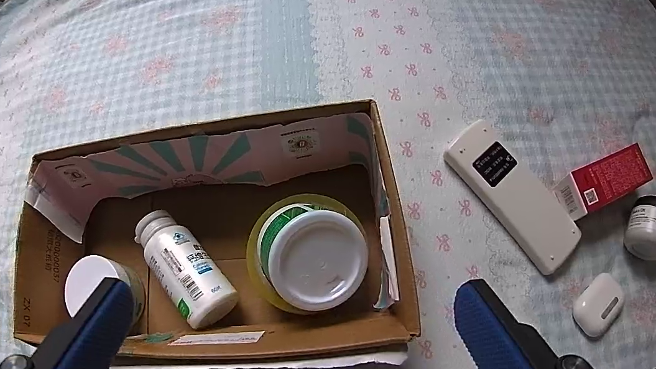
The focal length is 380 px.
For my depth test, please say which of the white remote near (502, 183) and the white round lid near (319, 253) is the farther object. white remote
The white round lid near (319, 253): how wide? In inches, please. 2.6
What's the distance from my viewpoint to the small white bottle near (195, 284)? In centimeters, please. 27.8
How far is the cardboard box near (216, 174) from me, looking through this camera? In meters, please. 0.332
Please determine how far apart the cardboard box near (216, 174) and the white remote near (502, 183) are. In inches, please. 10.1
